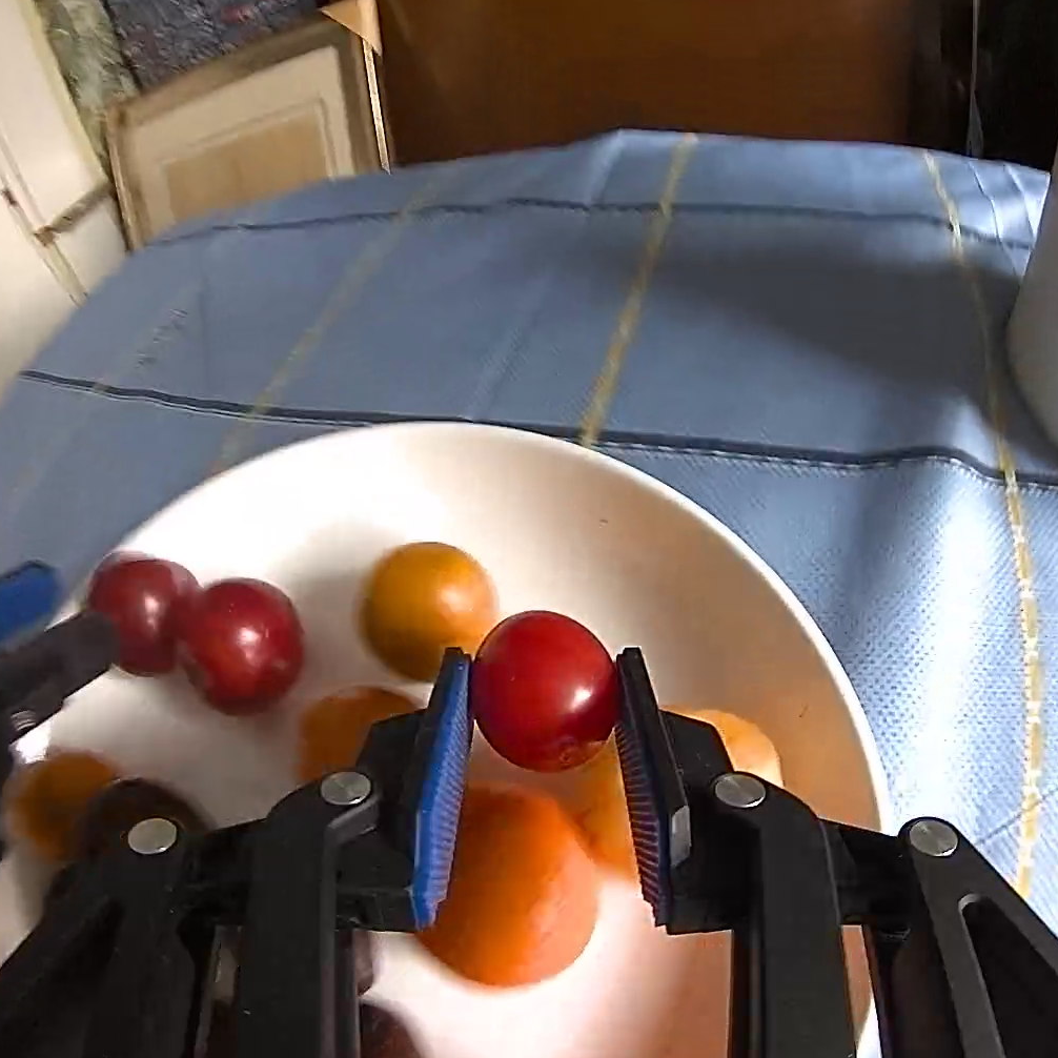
Is the small red tomato at pixel (543, 682) too wide for fingers limited to a 4.3 centimetres opening?
No
Taking the white bowl at pixel (613, 1048) as the starting point, is the small red tomato at pixel (543, 682) up or down in the frame?
Up
i want the small orange at pixel (520, 910) where the small red tomato at pixel (543, 682) is. how far left/right, up/down and forward/back in camera terms? (in cm) A rough figure will do.
Right by 0 centimetres, up by 4 centimetres, forward by 1 centimetre
